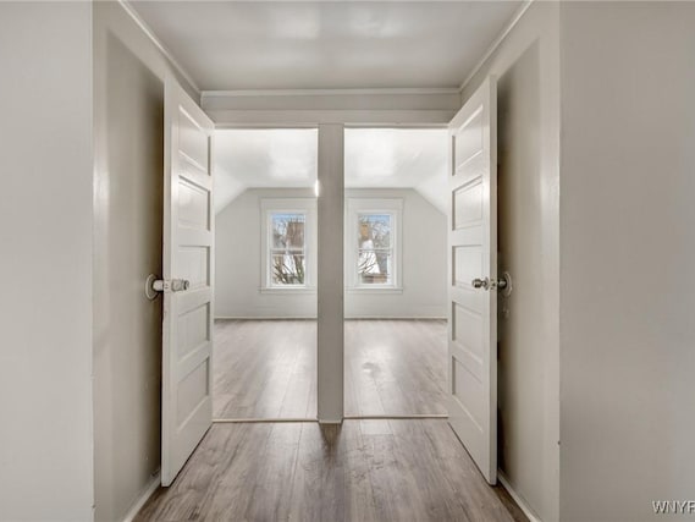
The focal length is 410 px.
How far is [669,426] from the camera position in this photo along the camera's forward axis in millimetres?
1508

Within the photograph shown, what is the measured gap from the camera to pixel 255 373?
391cm

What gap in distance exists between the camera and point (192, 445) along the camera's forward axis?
223 centimetres

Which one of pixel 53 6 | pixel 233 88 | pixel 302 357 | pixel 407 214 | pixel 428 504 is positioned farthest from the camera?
pixel 407 214

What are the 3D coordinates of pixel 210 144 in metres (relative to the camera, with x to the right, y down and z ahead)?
(-0.84, -0.71, 2.53)

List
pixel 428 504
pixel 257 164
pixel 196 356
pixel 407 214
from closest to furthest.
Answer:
1. pixel 428 504
2. pixel 196 356
3. pixel 257 164
4. pixel 407 214

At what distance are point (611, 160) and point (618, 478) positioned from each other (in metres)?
1.13

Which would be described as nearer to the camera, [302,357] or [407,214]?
[302,357]

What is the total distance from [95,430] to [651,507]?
2010mm

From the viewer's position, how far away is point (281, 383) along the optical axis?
359cm

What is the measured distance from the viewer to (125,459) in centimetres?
168

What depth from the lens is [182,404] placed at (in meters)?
2.08

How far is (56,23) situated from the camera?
1.44 metres

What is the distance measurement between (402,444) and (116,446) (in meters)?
1.50

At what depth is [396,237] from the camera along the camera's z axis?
24.5 feet

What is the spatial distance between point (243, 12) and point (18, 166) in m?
1.12

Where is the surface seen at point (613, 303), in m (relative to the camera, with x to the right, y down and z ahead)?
(0.94, 0.15, 1.50)

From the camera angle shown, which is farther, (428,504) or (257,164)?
(257,164)

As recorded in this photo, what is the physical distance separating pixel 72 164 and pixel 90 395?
0.82m

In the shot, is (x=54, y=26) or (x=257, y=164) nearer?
(x=54, y=26)

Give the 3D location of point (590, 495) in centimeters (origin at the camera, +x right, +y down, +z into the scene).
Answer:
(86, 84, 151)

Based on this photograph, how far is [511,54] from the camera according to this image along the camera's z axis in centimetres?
197

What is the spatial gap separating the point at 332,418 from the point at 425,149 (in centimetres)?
328
